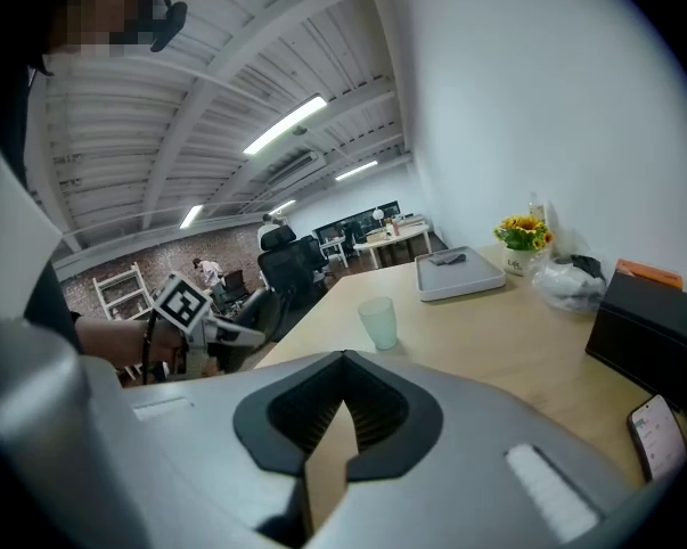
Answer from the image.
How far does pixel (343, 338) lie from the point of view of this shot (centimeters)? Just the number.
45.1
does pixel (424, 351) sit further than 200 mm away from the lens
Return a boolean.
True
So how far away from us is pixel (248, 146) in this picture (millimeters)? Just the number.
1612
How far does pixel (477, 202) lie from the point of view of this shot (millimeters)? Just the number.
1102
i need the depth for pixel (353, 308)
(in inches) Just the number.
23.7
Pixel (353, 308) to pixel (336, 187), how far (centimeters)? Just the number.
476.2
